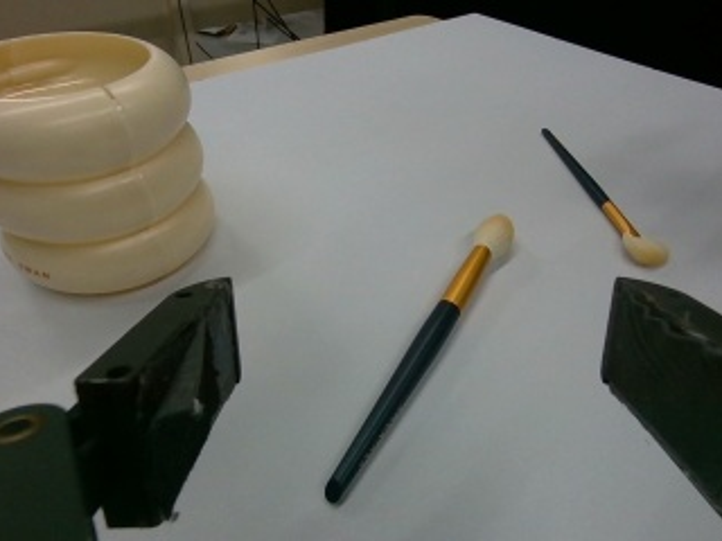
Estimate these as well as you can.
[request] How far back from the lens is the holder located at (75, 158), in m? A rough figure will do.
[reply] 0.20 m
[request] What distance is the larger brush located at (418, 357) from the camera at, in m? A rough figure will do.
[reply] 0.21 m
[request] Tell me the distance between the camera and the smaller brush located at (603, 201). Use m. A rough figure will do.
[reply] 0.32 m
[request] Is the gap between the camera and pixel (418, 210) smaller than 0.7 m? Reply YES or NO.
[reply] YES
